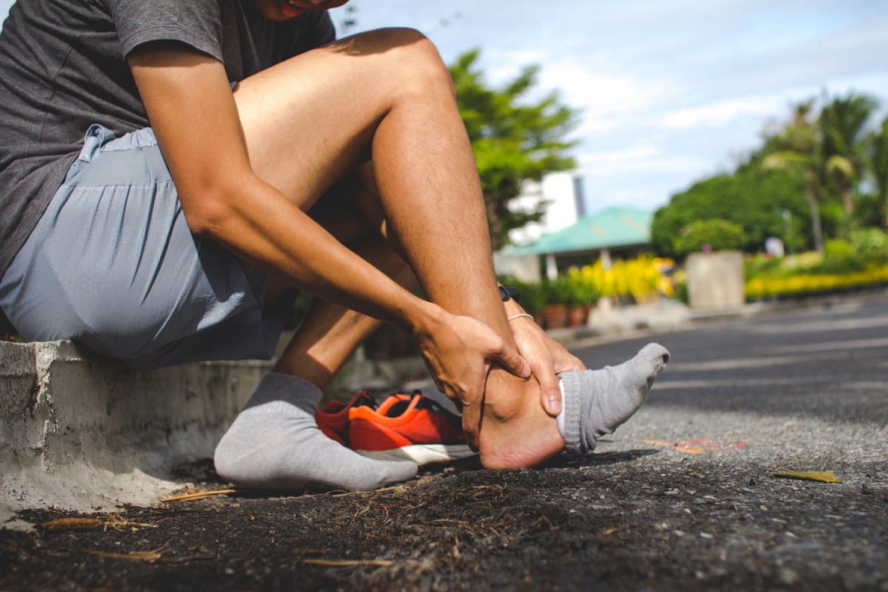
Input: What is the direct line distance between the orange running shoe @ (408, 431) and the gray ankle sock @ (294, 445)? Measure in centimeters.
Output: 16.8 cm
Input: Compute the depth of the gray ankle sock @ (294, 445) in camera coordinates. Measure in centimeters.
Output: 106.0 cm
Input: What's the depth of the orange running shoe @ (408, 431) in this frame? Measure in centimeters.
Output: 115.1 cm
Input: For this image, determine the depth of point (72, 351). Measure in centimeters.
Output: 101.7 cm
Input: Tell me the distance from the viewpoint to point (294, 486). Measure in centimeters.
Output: 107.7 cm
